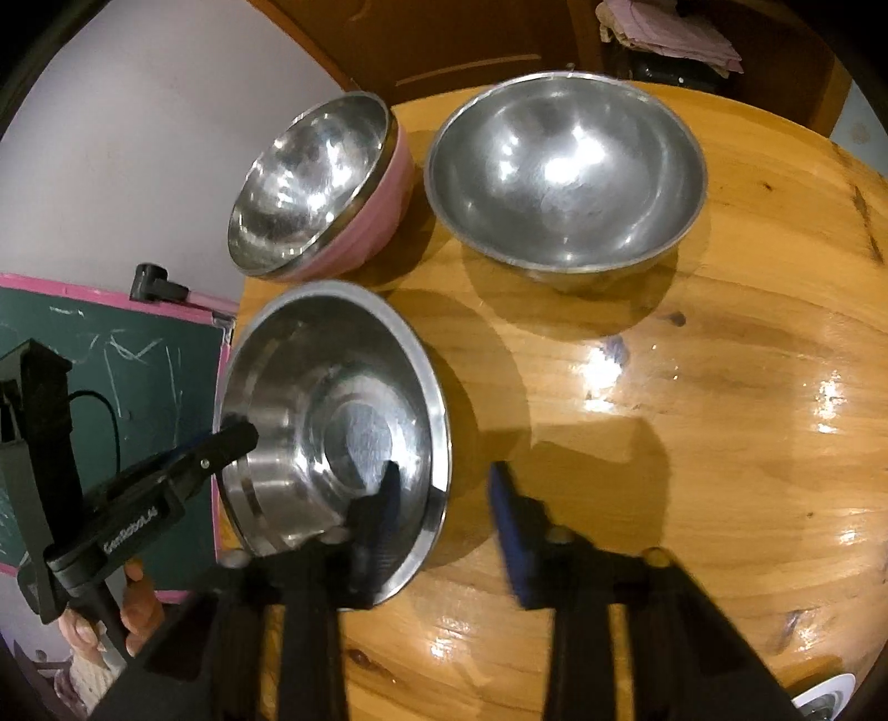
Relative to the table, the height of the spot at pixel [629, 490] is 0.0 cm.
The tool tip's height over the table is 2.9 cm.
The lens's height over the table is 15.2 cm.
